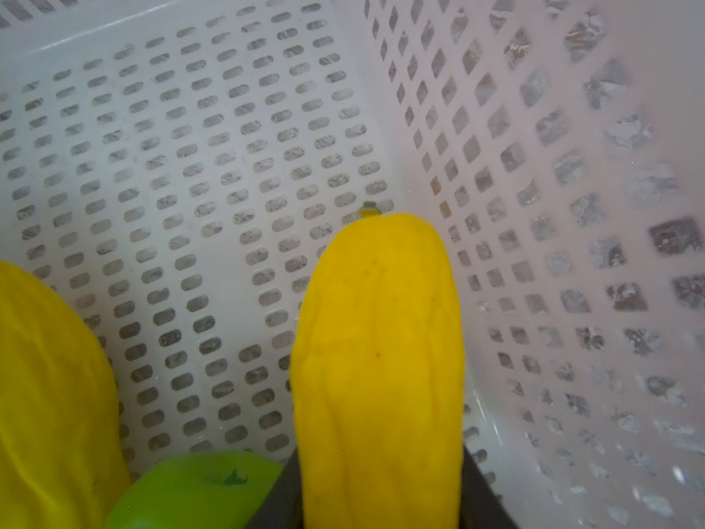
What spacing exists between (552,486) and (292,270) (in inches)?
5.27

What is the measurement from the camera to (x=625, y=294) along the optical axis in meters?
0.063

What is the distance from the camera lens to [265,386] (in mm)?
138

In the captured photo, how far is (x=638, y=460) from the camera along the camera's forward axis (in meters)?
0.071

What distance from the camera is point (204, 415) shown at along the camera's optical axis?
0.138m

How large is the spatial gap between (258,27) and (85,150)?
0.332ft

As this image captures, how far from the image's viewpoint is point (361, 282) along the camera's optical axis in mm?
72

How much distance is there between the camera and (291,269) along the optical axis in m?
0.141

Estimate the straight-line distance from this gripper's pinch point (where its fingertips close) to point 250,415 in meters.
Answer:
0.068

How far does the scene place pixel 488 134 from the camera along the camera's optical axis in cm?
8.7

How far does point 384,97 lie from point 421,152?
0.035 m

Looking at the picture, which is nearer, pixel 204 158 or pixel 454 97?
pixel 454 97

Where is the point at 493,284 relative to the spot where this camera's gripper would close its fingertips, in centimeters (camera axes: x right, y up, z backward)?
(4.6, 4.1, -1.2)

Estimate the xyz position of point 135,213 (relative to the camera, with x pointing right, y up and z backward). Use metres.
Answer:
(-0.101, 0.023, -0.149)

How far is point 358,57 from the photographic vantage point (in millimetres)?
147

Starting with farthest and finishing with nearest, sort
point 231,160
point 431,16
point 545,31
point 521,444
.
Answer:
point 231,160
point 521,444
point 431,16
point 545,31

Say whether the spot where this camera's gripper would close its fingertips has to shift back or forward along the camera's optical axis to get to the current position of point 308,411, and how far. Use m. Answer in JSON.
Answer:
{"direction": "back", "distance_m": 0.026}

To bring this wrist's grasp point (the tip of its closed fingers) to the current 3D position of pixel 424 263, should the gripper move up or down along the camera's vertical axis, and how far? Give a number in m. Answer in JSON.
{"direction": "up", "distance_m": 0.048}

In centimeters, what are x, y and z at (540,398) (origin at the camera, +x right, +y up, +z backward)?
(6.7, -4.5, -10.1)

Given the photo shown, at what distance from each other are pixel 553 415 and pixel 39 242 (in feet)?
0.754

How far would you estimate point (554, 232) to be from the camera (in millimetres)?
76

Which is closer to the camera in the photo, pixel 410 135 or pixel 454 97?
pixel 454 97

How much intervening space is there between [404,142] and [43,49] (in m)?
0.181

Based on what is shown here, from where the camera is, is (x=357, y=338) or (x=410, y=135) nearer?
(x=357, y=338)

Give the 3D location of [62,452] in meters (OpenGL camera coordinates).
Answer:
(-0.089, -0.054, -0.102)

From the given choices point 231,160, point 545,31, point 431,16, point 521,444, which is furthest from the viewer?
point 231,160

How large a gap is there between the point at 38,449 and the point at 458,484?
0.122m
